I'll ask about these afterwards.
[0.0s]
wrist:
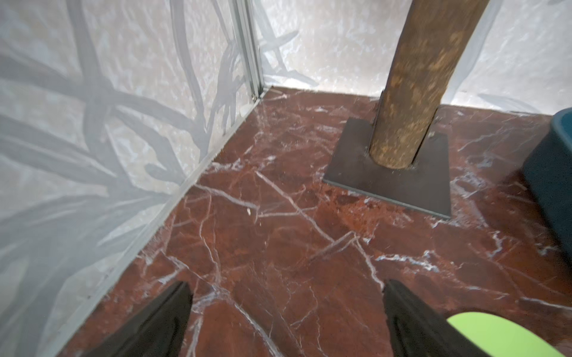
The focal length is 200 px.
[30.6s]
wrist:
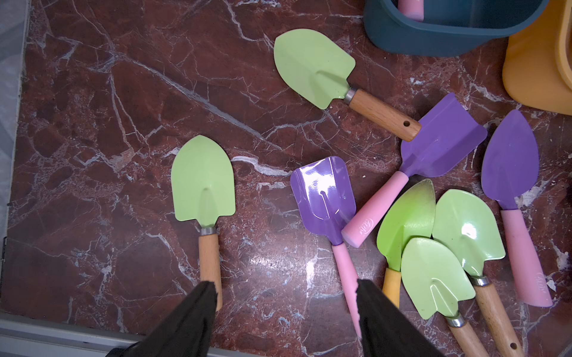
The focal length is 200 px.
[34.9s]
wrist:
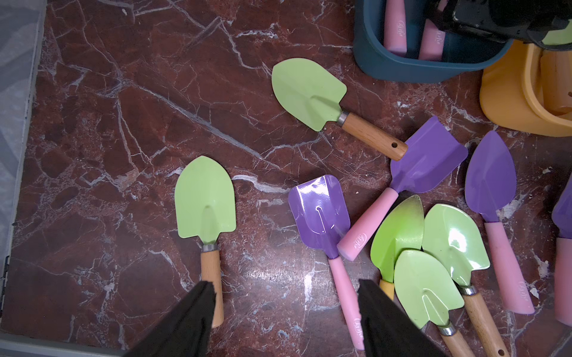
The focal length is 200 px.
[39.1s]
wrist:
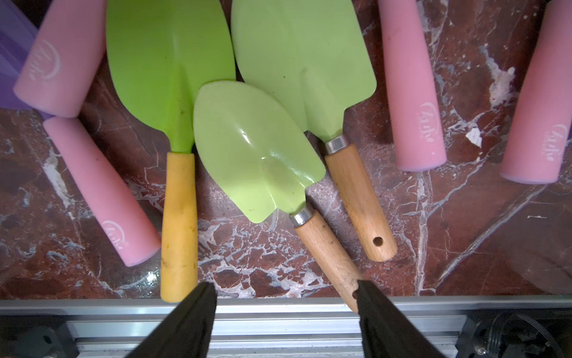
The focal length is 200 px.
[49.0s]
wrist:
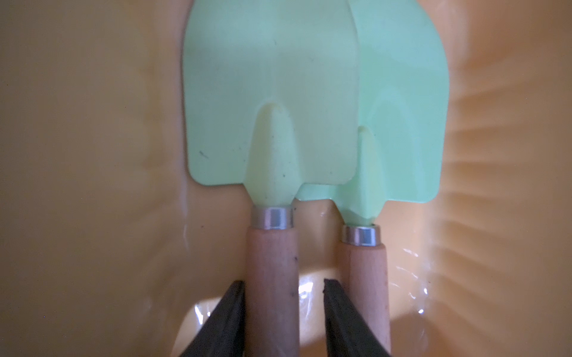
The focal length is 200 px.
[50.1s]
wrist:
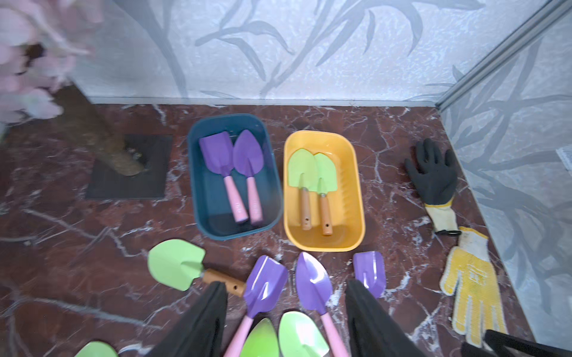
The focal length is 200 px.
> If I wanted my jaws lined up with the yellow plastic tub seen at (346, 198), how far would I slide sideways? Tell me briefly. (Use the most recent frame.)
I'd say 14.6 cm to the right.
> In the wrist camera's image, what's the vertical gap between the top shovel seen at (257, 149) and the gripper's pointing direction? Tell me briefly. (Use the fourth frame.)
Shift 4.0 cm up to line up.
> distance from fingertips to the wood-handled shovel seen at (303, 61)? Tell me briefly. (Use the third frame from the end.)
roughly 12.6 cm
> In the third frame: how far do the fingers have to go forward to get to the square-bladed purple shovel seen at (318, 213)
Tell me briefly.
14.2 cm or so.
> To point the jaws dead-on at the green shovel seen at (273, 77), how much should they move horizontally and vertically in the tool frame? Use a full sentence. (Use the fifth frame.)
0.5 cm to the left and 8.5 cm up should do it.
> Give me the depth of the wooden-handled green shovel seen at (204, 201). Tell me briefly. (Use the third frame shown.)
The depth is 25.9 cm.
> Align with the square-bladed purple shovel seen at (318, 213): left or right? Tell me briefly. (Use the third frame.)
My answer: right.
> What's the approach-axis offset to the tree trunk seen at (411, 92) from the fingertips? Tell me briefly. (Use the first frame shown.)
That'd be 14.4 cm.
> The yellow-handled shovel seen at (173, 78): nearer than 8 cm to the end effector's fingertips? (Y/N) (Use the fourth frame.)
N
